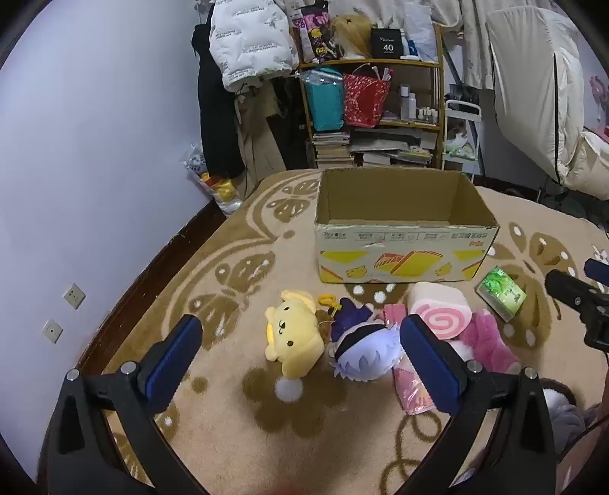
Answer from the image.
Estimate the real-world distance between the pink swirl-roll cushion near (x=440, y=310) and the cluttered bookshelf near (x=375, y=114).
1. 38 inches 2. 132 inches 3. 58 inches 4. 88 inches
=> 1. 38 inches
Let me know whether the green tissue pack near (x=501, y=293) is farther from the camera than 6.9 inches.
1. Yes 2. No
=> 1. Yes
Is the pink swirl-roll cushion near (x=440, y=310) out past 6 inches from the camera?
1. Yes 2. No
=> 1. Yes
Based on this photo, what's the distance between the yellow dog plush near (x=293, y=333) and point (x=400, y=71)?
1. 53 inches 2. 77 inches
=> 1. 53 inches
How far does the camera sit from the purple-haired doll near (x=362, y=350)?
1. 18 inches 2. 9 inches 3. 82 inches 4. 39 inches
=> 2. 9 inches
